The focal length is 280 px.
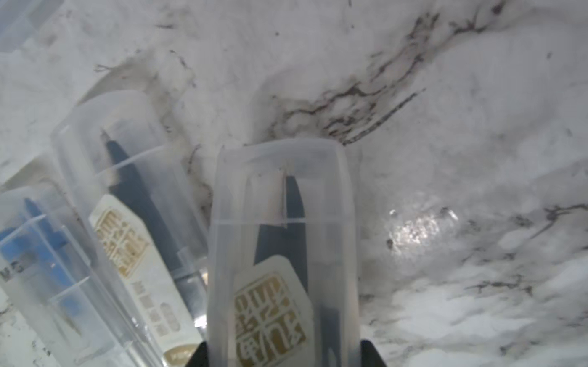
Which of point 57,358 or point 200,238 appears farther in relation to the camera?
point 57,358

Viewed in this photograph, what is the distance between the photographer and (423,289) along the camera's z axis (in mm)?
112

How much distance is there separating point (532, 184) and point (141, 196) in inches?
5.80

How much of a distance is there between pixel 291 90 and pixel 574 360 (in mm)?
146

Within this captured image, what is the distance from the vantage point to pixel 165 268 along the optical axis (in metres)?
0.119

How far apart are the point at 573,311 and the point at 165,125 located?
0.551ft

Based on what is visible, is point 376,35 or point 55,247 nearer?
point 376,35

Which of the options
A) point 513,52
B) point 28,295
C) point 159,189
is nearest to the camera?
point 513,52

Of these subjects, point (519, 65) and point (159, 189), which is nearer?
point (519, 65)

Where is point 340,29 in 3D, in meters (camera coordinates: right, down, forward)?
(0.015, -0.047, 0.097)

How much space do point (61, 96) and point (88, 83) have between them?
0.014 metres

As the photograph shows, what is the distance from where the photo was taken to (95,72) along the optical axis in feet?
0.362

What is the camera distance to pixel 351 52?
9.8cm

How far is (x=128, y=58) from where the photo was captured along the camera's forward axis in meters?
0.108

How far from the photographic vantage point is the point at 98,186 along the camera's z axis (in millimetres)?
120

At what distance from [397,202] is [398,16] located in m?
0.057

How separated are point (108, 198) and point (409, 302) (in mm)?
132

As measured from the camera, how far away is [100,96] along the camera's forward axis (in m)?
0.112

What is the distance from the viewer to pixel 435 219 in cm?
10.5

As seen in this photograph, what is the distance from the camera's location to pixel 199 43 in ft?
0.340

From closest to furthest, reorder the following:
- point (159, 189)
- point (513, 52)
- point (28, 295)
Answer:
point (513, 52)
point (159, 189)
point (28, 295)

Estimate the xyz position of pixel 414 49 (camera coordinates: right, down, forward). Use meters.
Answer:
(0.039, -0.040, 0.096)

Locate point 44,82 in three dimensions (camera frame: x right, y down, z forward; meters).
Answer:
(-0.101, -0.038, 0.114)
